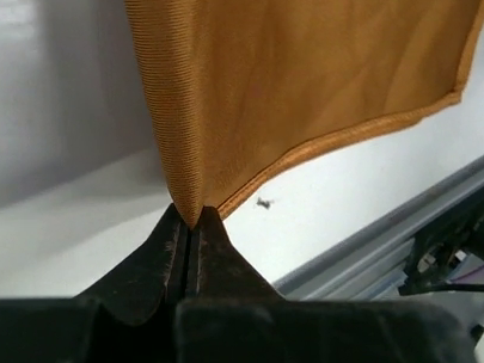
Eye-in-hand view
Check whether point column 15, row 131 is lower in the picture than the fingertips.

No

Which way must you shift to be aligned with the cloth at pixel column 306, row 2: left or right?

Right

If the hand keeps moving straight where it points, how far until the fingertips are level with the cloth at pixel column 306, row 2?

About 0.082 m

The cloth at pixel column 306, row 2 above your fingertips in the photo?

Yes

